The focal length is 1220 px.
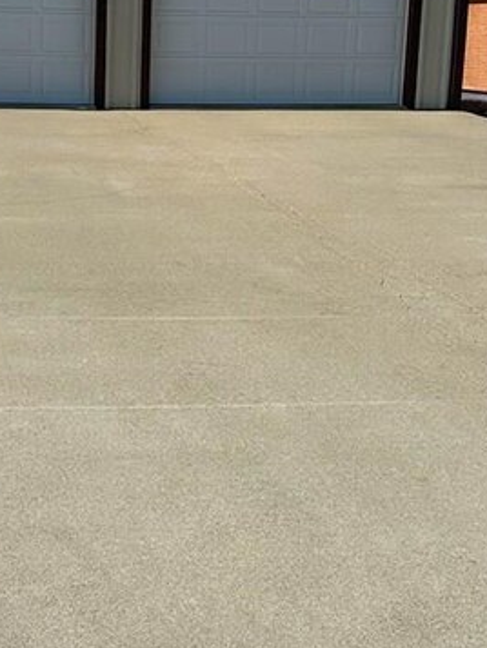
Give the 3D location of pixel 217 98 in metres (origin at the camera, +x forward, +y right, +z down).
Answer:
(16.35, -0.36, -3.03)

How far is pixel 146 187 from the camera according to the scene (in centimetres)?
1017

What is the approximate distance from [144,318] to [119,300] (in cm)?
38

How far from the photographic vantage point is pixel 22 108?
15.4 m

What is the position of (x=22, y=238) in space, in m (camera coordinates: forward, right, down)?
(8.06, -1.48, -0.57)

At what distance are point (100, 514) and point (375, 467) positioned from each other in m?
1.06

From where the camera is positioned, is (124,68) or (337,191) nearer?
(337,191)

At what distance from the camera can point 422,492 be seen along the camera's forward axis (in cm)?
419

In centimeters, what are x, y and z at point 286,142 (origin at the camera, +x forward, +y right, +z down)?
(1319, 45, -196)

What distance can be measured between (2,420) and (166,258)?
10.2 feet

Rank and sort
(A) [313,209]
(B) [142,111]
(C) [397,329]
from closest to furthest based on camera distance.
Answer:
(C) [397,329]
(A) [313,209]
(B) [142,111]

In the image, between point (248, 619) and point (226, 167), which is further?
point (226, 167)

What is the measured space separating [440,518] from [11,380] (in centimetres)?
204

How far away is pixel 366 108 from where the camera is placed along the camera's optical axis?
659 inches

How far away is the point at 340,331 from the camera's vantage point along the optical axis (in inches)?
244

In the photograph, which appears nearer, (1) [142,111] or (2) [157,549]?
(2) [157,549]

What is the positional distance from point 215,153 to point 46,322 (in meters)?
6.38

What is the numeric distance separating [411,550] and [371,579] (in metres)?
0.25

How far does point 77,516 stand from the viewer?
3.85 meters

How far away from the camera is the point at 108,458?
436 centimetres

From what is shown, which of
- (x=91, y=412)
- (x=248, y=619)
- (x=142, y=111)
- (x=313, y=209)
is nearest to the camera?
(x=248, y=619)

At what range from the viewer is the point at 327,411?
4.98m

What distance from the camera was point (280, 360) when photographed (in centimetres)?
563
